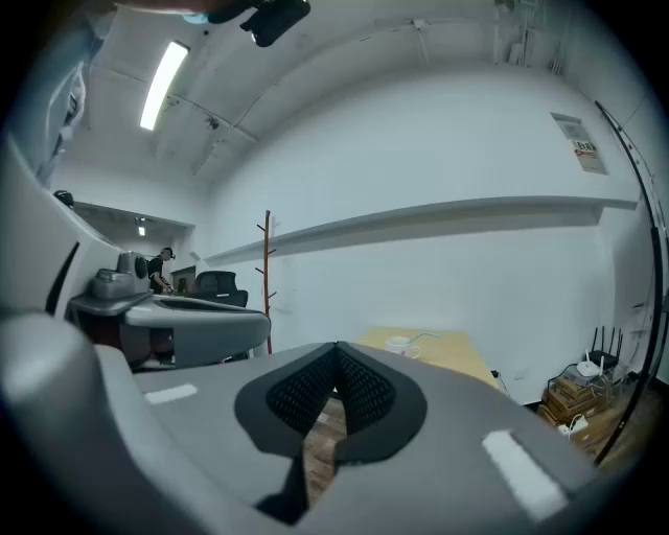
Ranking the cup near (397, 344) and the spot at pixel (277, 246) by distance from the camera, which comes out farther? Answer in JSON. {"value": "spot at pixel (277, 246)"}
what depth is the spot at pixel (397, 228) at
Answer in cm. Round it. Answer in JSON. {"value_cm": 98}
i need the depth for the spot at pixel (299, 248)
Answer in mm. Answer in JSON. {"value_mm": 1388}
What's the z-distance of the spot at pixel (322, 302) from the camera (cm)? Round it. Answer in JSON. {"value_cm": 123}
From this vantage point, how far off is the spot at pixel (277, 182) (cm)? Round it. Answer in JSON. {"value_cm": 142}
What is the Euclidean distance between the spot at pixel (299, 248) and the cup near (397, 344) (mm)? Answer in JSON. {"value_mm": 1110}
